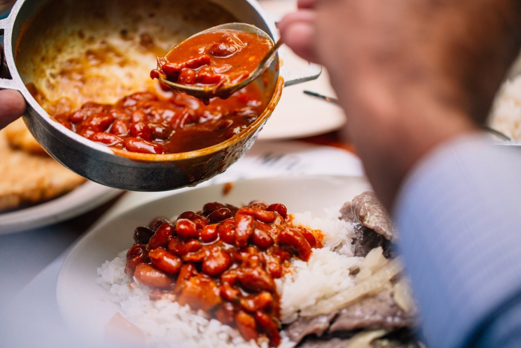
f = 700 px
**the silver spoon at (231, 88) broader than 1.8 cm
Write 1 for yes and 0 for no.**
1

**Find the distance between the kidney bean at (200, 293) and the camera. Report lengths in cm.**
36.8

